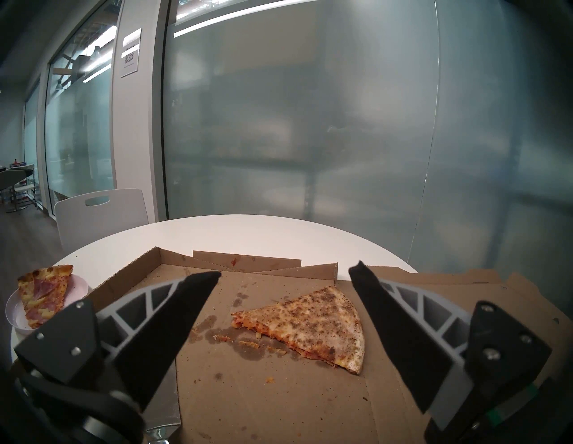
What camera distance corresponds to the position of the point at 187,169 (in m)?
1.199

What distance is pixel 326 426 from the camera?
19.0 centimetres

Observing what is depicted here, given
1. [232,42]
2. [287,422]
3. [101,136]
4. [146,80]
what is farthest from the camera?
[101,136]

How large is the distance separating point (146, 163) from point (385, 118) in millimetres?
1293

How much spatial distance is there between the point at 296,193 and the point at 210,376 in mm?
787

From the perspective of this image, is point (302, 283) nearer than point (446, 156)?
Yes

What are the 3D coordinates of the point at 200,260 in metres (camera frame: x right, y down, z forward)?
(-0.187, 0.098, 0.482)

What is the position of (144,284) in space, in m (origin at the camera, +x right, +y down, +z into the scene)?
(-0.278, 0.134, 0.406)

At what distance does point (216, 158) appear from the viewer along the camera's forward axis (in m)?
1.095

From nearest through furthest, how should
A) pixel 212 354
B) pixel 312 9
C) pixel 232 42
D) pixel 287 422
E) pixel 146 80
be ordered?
pixel 287 422 < pixel 212 354 < pixel 312 9 < pixel 232 42 < pixel 146 80

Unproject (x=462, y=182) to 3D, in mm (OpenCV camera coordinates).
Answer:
(612, -117, 669)

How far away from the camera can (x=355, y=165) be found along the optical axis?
2.682 ft

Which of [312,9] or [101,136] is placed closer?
[312,9]

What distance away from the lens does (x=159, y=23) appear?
0.982 meters

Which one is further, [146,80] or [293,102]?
[146,80]

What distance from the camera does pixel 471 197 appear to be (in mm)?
665

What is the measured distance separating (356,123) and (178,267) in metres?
0.749

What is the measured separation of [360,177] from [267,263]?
1.777ft

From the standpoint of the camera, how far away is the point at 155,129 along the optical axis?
116.6 cm

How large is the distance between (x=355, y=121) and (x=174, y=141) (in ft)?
3.223

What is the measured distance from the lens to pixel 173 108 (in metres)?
1.137

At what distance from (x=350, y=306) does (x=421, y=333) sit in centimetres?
32.7

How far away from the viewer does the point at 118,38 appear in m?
1.145
